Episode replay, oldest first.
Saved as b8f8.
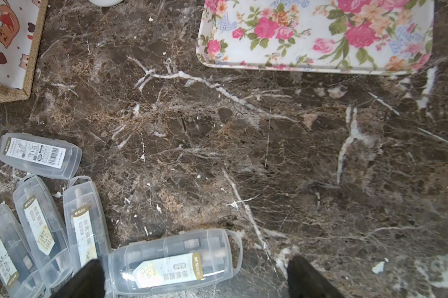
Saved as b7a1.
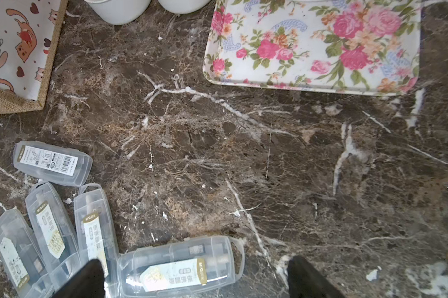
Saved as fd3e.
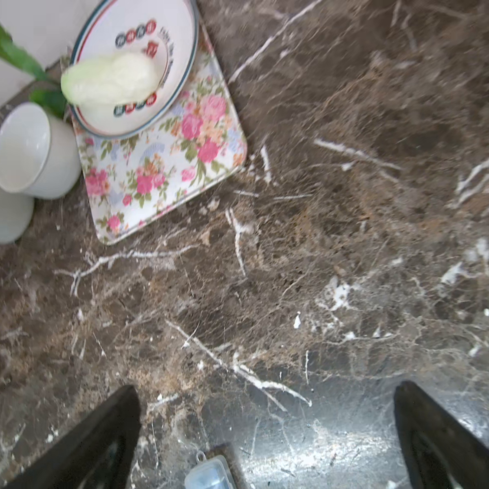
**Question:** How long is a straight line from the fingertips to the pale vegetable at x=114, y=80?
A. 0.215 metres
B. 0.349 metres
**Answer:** B.

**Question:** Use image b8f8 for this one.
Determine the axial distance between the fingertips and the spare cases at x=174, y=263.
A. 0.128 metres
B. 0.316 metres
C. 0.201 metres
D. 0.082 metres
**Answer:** D.

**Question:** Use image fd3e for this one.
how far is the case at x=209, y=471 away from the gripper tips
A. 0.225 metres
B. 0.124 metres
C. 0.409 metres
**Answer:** A.

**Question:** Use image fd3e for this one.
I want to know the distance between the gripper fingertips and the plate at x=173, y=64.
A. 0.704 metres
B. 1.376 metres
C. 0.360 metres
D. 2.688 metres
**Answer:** C.

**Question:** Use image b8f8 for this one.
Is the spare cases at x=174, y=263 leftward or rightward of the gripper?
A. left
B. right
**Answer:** A.

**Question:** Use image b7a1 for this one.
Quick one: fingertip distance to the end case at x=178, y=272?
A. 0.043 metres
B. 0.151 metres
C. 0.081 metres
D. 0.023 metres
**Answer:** B.

